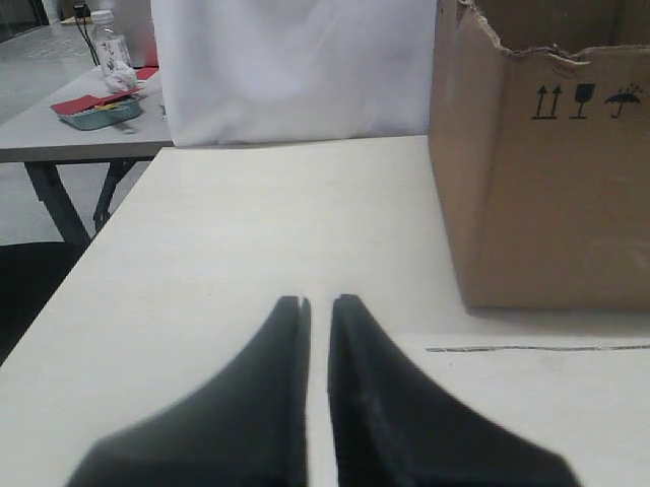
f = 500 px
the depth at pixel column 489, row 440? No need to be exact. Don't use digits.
sixty millimetres

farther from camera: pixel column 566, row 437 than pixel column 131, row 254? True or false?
false

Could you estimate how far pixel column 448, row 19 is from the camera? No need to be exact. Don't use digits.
four hundred eighty-eight millimetres

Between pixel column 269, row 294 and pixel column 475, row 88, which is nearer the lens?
pixel column 475, row 88

